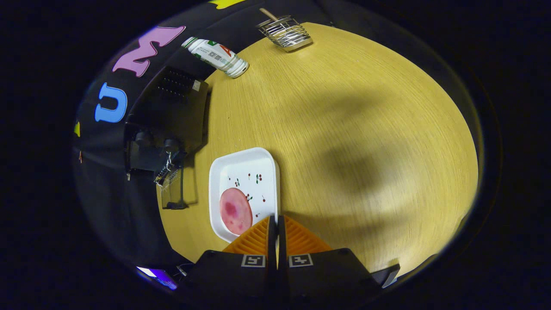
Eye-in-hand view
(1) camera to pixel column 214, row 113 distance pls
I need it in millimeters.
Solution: 305 millimetres
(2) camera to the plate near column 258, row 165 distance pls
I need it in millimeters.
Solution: 190 millimetres
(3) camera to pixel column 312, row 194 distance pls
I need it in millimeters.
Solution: 153 millimetres
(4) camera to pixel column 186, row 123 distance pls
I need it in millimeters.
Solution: 242 millimetres
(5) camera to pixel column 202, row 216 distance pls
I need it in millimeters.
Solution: 261 millimetres
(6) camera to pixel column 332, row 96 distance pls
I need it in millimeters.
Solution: 160 millimetres
